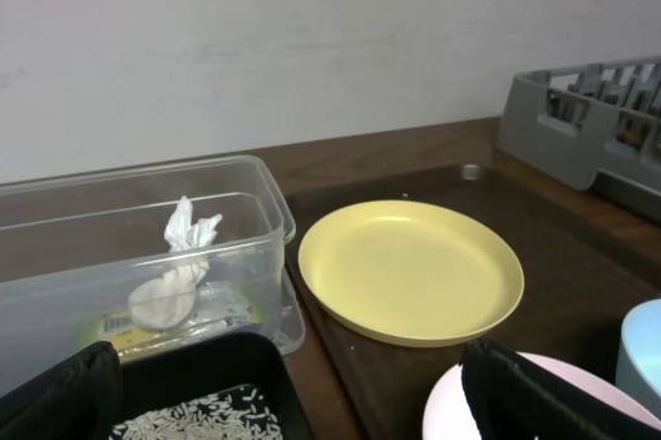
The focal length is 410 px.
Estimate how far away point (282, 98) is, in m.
0.585
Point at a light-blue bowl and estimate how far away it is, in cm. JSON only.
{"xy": [652, 356], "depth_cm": 26.1}
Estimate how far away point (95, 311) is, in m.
0.244
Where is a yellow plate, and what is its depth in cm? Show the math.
Location: (413, 273)
Edges: (302, 273), (522, 273)
Size in the image = 522 − 302 = 220 px
Physical size ≈ 17.9 cm
Distance = focal length × physical size ÷ size in the image = 410 × 17.9 ÷ 220 = 33.4 cm
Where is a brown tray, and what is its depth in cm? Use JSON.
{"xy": [585, 271], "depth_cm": 35.5}
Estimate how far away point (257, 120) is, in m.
0.593
